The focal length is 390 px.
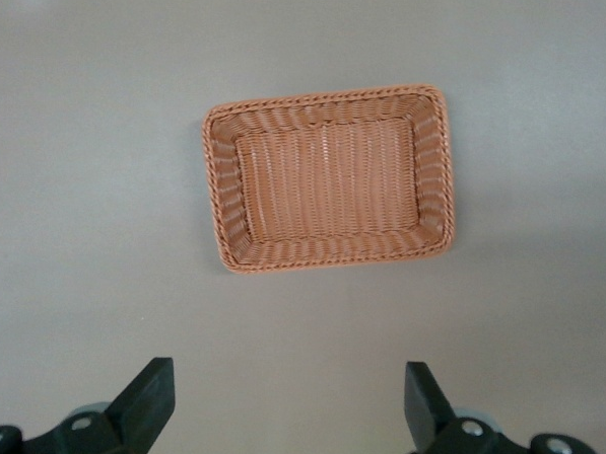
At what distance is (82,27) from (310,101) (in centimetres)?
37.5

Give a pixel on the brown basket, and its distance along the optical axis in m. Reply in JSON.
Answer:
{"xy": [328, 177], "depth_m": 0.617}

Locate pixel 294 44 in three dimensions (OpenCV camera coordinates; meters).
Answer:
(-0.012, -0.278, 0.600)

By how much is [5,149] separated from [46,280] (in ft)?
0.721

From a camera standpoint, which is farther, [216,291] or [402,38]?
[216,291]

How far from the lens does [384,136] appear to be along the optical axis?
605 mm

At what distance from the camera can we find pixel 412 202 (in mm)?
615

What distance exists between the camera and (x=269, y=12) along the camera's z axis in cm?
59.6

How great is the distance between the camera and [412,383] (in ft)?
0.443

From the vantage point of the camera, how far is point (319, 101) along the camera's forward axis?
0.551 meters

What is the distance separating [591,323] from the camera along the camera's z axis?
0.630 metres

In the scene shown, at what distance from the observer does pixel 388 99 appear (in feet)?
1.820

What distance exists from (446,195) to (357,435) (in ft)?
1.443

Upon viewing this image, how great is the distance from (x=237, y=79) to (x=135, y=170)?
217mm

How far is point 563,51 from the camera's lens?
0.582 meters

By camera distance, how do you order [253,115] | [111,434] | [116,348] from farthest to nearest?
[116,348] → [253,115] → [111,434]

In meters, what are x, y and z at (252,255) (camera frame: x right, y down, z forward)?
(-0.078, 0.045, 0.610)

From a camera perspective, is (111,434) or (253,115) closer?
(111,434)
